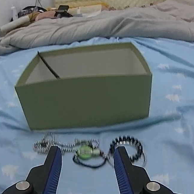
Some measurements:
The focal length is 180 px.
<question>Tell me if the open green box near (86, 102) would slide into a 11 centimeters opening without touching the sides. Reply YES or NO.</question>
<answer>NO.</answer>
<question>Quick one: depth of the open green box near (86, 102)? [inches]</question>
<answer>The camera is 12.7 inches from the open green box near (86, 102).</answer>
